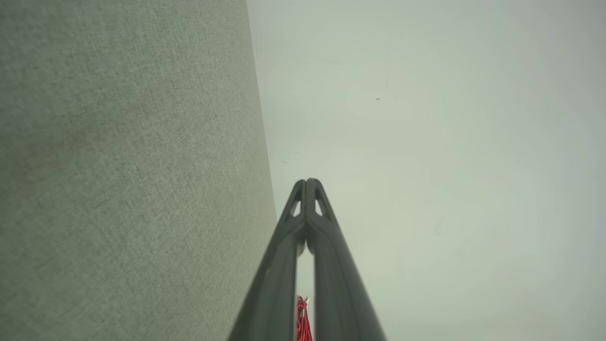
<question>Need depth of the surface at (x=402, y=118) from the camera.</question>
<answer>47.5 centimeters</answer>
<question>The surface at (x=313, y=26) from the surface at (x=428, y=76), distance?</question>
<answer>23.7 centimeters</answer>
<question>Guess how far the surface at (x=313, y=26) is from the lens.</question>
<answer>41.5 centimeters</answer>
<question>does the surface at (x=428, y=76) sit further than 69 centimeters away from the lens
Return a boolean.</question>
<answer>False</answer>
